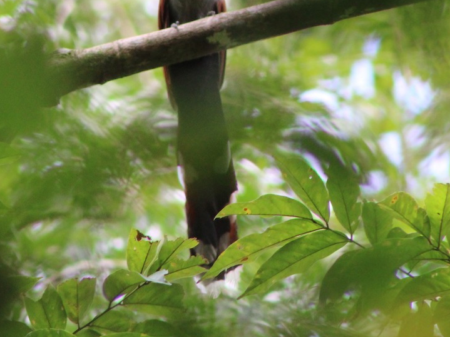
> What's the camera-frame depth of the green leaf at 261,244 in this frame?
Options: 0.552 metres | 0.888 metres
0.888 metres
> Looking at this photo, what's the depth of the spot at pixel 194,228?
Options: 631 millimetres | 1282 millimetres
1282 millimetres
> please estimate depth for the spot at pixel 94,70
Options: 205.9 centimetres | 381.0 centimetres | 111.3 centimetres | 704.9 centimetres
111.3 centimetres
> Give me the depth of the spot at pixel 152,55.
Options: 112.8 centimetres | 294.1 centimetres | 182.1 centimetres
112.8 centimetres
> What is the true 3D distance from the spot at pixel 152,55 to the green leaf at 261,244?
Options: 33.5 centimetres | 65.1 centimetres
33.5 centimetres
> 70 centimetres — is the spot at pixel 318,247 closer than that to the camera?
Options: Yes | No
No
